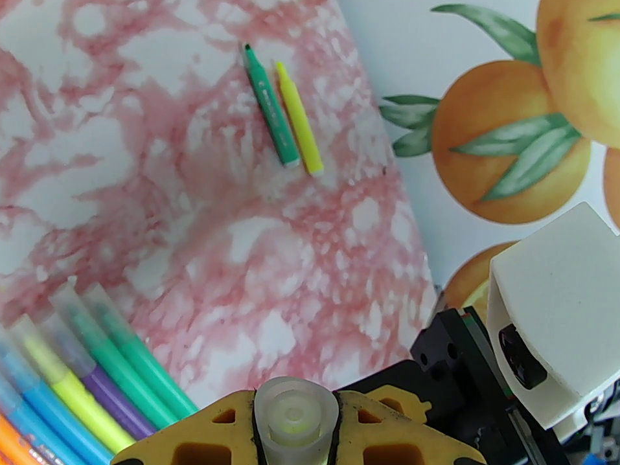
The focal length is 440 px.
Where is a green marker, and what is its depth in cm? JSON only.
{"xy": [278, 127], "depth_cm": 39.9}
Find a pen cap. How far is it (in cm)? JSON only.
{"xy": [296, 413], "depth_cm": 7.1}
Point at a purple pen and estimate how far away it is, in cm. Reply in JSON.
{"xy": [57, 333], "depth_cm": 18.4}
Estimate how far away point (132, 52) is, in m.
0.281
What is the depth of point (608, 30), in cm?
49.3
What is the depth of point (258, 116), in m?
0.393
